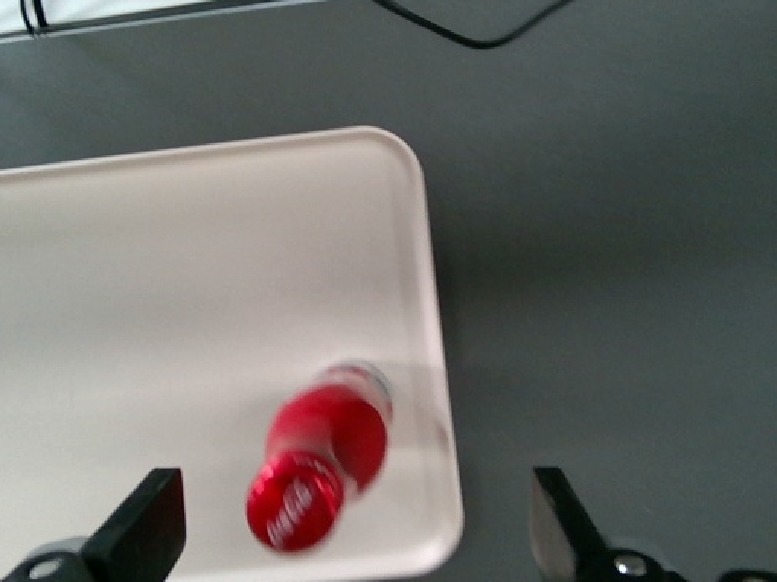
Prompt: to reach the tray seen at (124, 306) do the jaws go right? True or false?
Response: False.

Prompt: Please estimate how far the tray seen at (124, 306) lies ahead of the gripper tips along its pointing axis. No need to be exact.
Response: That'd be 21cm.

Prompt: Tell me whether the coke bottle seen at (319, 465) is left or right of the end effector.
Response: The coke bottle seen at (319, 465)? left.

